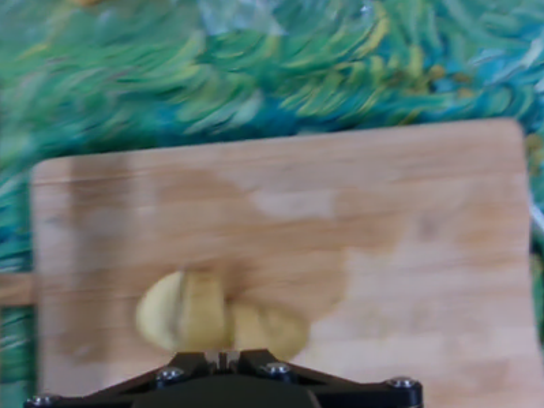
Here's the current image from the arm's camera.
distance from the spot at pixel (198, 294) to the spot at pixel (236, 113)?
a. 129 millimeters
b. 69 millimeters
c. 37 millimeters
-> a. 129 millimeters
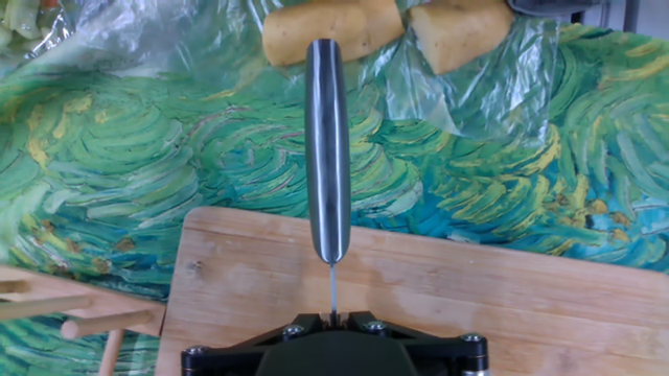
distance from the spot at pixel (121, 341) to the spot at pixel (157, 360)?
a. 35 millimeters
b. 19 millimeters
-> a. 35 millimeters
